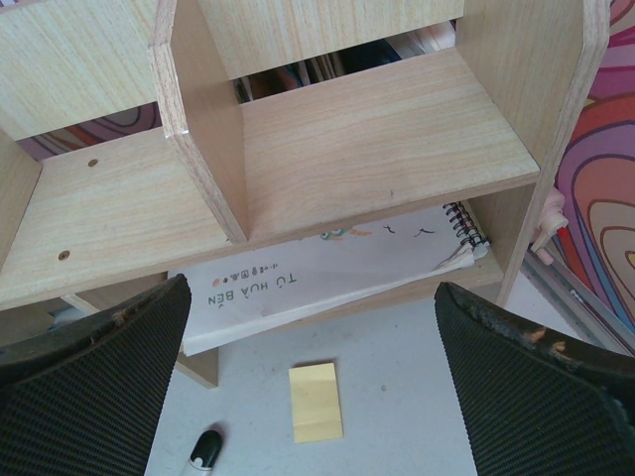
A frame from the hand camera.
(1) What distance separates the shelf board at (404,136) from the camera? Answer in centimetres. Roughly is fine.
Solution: 27 centimetres
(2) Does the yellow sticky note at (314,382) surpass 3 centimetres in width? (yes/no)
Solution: yes
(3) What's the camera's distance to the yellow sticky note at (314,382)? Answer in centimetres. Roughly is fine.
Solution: 43 centimetres
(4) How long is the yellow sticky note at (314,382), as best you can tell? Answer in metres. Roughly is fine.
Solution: 0.08 metres
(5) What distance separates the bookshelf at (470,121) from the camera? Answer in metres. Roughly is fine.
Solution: 0.26 metres
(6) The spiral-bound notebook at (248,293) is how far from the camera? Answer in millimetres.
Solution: 356 millimetres
